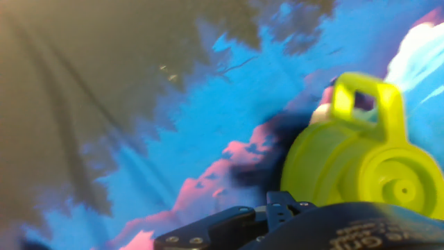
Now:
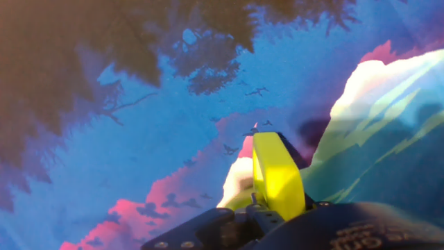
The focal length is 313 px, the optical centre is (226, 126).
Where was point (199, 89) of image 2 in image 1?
[292, 51]
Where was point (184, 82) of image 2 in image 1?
[280, 46]
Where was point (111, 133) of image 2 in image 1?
[223, 89]
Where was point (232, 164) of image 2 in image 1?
[316, 109]
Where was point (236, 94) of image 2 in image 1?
[320, 54]
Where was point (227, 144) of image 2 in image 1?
[312, 94]
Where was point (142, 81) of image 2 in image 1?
[247, 47]
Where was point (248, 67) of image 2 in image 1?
[328, 32]
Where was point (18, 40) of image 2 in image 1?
[148, 17]
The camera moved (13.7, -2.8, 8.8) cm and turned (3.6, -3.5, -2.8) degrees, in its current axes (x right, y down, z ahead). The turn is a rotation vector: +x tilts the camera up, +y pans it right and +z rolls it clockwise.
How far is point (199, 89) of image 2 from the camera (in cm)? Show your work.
Same point in image 1: (292, 51)
Lens distortion: small
With the camera's turn undone = (292, 51) rotated by (-3.6, 3.5, 2.8) degrees = (314, 74)
Shift in x = 314 − 199 = 115 px
Pixels from centre = 314 − 226 = 88 px
Depth = (focal length × move right − pixels from centre × move ahead) ÷ shift = (313 × 13.7 − 88 × 8.8) ÷ 115 = (4288.1 − 774.4) ÷ 115 = 3513.7 ÷ 115 = 30.6 cm
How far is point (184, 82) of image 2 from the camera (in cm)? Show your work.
Same point in image 1: (280, 46)
Lens distortion: small
With the camera's turn undone = (280, 46) rotated by (-3.6, 3.5, 2.8) degrees = (302, 69)
Shift in x = 302 − 184 = 118 px
Pixels from centre = 302 − 226 = 76 px
Depth = (focal length × move right − pixels from centre × move ahead) ÷ shift = (313 × 13.7 − 76 × 8.8) ÷ 118 = (4288.1 − 668.8) ÷ 118 = 3619.3 ÷ 118 = 30.7 cm
